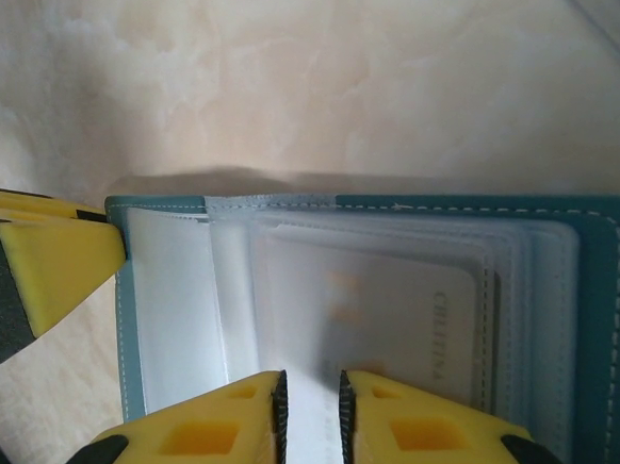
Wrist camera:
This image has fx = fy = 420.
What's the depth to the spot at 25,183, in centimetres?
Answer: 22.4cm.
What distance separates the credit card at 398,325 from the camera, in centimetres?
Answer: 9.1cm.
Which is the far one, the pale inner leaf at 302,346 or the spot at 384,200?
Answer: The pale inner leaf at 302,346.
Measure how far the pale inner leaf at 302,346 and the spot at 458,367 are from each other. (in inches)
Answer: 1.7in.
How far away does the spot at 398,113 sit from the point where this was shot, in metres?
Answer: 0.088m.
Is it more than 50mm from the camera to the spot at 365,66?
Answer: Yes.
